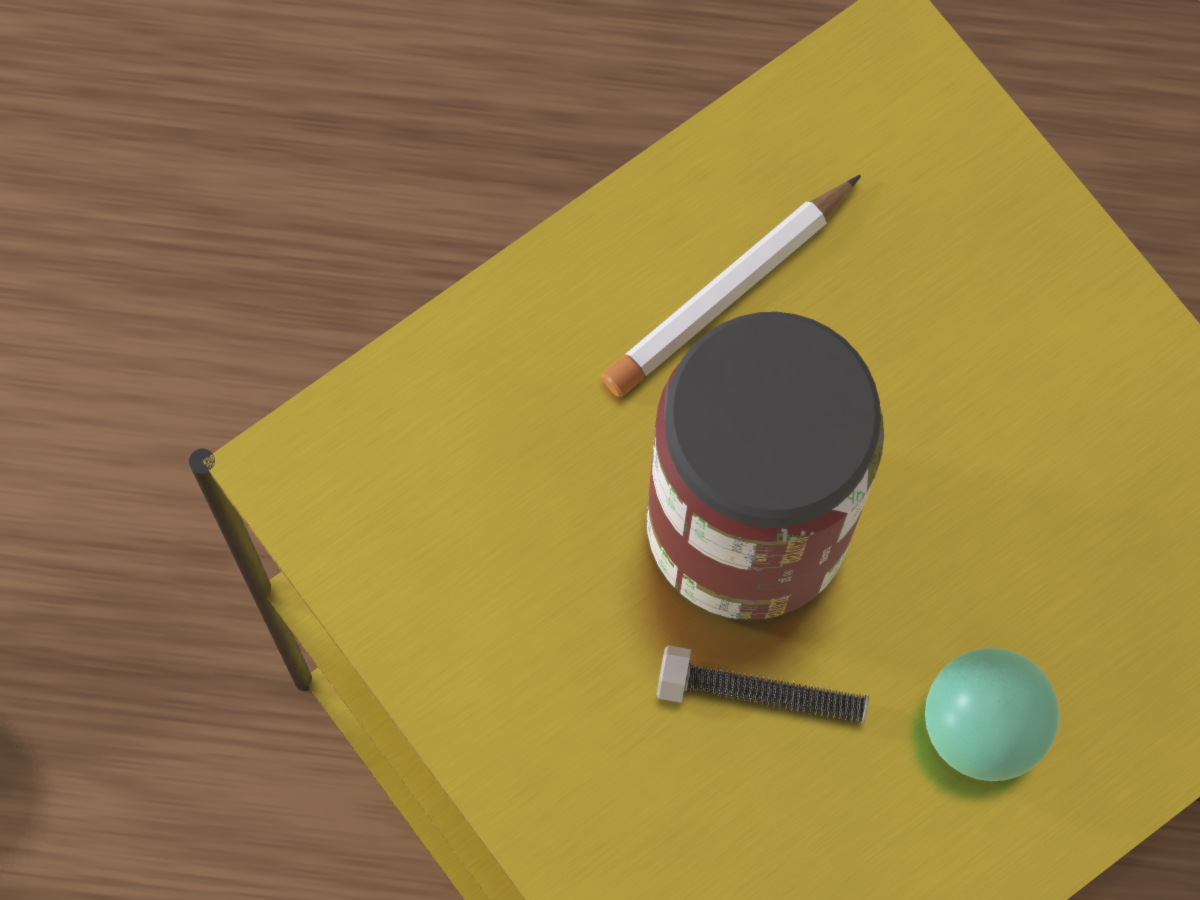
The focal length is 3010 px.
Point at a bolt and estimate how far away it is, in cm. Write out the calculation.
Pixel: (752, 688)
Edge pixels: (661, 671), (866, 708)
Size in pixels = sqrt((866 - 661)^2 + (708 - 671)^2) = 208 px
Real size ≈ 6.8 cm
Distance = focal length * real size / size in pixels = 3010 * 6.8 / 208 = 98.4 cm
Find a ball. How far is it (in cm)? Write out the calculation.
Pixel: (992, 714)
Edge pixels: (945, 667), (1039, 761)
Size in pixels = sqrt((1039 - 945)^2 + (761 - 667)^2) = 133 px
Real size ≈ 4.2 cm
Distance = focal length * real size / size in pixels = 3010 * 4.2 / 133 = 95.1 cm
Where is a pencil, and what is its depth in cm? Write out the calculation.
Pixel: (723, 290)
Edge pixels: (609, 387), (859, 175)
Size in pixels = sqrt((859 - 609)^2 + (387 - 175)^2) = 328 px
Real size ≈ 11.5 cm
Distance = focal length * real size / size in pixels = 3010 * 11.5 / 328 = 105.5 cm
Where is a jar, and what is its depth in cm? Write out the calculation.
Pixel: (762, 464)
Edge pixels: (655, 430), (865, 500)
Size in pixels = sqrt((865 - 655)^2 + (500 - 430)^2) = 221 px
Real size ≈ 6.5 cm
Distance = focal length * real size / size in pixels = 3010 * 6.5 / 221 = 88.5 cm
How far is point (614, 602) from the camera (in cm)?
100.1
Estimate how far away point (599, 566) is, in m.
1.004
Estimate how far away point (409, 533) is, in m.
1.007
